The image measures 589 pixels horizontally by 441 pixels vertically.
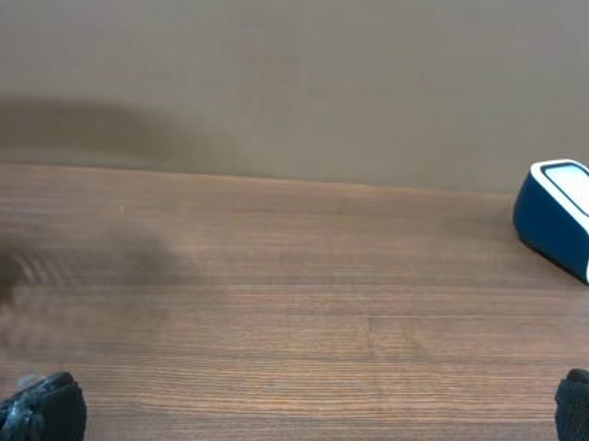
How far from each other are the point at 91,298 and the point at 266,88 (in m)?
0.326

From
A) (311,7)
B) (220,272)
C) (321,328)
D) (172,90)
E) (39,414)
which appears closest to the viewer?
(39,414)

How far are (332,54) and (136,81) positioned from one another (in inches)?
9.45

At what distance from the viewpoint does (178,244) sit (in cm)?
46.0

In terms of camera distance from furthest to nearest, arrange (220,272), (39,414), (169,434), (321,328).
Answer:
(220,272)
(321,328)
(169,434)
(39,414)

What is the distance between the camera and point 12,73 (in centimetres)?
57.5

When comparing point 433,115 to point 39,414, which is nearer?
point 39,414

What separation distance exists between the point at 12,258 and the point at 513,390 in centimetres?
43.1

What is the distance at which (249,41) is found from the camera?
1.809 ft

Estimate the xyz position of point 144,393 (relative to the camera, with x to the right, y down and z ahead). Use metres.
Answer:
(-0.097, 0.112, 0.299)

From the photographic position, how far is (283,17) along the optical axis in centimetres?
53.8

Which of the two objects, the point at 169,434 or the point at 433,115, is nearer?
the point at 169,434

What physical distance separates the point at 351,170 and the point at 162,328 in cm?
36.0

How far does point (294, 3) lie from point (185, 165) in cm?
24.7

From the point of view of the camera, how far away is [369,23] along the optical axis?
21.16 inches

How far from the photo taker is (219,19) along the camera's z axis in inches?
21.28

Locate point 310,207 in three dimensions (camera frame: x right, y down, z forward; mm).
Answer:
(19, -15, 553)

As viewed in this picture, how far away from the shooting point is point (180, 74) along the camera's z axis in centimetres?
57.2

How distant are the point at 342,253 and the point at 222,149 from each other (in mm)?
244

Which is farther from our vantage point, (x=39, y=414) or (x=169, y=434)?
(x=169, y=434)

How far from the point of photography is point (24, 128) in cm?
60.8

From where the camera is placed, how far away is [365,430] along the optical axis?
283 millimetres

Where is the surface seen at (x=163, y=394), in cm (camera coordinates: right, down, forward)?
(-8.4, 11.3, 30.0)
